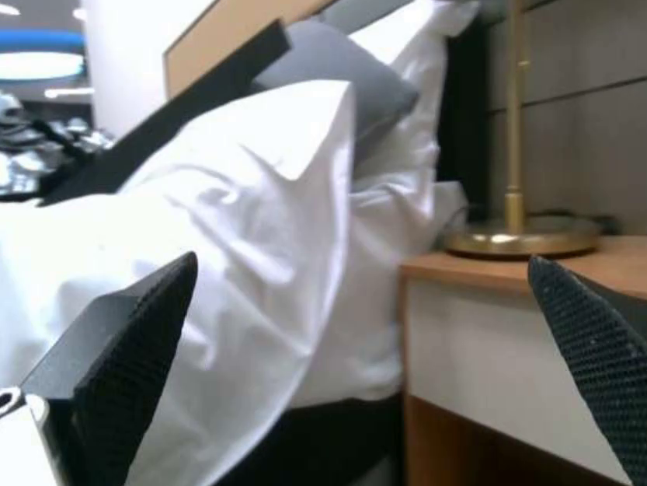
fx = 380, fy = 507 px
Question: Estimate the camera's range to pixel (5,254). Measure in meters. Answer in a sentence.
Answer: Along the camera's viewing axis, pixel (5,254) is 0.305 meters out.

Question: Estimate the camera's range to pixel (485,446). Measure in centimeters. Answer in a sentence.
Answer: Pixel (485,446) is at a depth of 82.3 centimeters.

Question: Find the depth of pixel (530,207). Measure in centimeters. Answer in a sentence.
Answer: The estimated depth of pixel (530,207) from the camera is 75.8 centimeters.

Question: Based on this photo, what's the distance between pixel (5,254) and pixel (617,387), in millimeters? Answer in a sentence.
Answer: The actual distance between pixel (5,254) and pixel (617,387) is close to 391 millimeters.

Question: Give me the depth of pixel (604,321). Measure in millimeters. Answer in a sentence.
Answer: In camera coordinates, pixel (604,321) has a depth of 88 millimeters.

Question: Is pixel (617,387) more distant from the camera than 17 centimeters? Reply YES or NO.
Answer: NO

